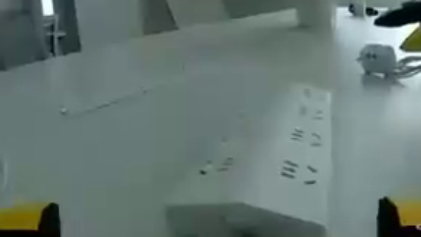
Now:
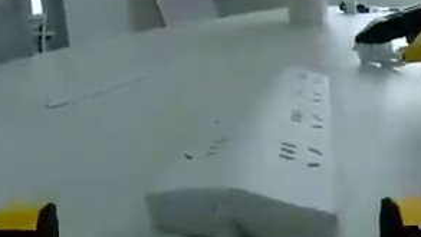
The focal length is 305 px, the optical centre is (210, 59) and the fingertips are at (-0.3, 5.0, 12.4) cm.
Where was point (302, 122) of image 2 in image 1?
[303, 139]
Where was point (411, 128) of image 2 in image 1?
[409, 141]
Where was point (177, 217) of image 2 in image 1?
[191, 225]
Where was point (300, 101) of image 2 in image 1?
[303, 117]
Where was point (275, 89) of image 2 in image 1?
[281, 100]
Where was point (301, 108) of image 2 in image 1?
[303, 124]
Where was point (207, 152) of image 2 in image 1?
[217, 168]
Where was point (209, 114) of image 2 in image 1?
[219, 125]
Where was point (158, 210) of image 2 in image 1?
[173, 219]
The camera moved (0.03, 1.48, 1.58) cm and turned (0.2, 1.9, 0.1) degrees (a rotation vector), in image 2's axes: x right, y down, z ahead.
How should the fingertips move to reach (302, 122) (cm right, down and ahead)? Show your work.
Same point in image 1: (303, 139)
Lens distortion: too large to triangulate
Depth by eye: about 18.3 cm
Right of the camera: about 5.8 cm
Down from the camera: about 4.0 cm
From the fingertips = (right, down, depth) - fingertips = (5.8, 4.0, 18.3) - (-0.3, 5.0, 12.4) = (6.1, -1.0, 5.9) cm
If I closed now, would that point be between the fingertips? no
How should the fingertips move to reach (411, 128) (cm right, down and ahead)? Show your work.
Same point in image 1: (409, 141)
Lens distortion: too large to triangulate
Depth by eye: about 20.7 cm
Right of the camera: about 16.7 cm
Down from the camera: about 5.7 cm
From the fingertips = (right, down, depth) - fingertips = (16.7, 5.7, 20.7) - (-0.3, 5.0, 12.4) = (17.0, 0.7, 8.3) cm
If I closed now, would that point be between the fingertips? no
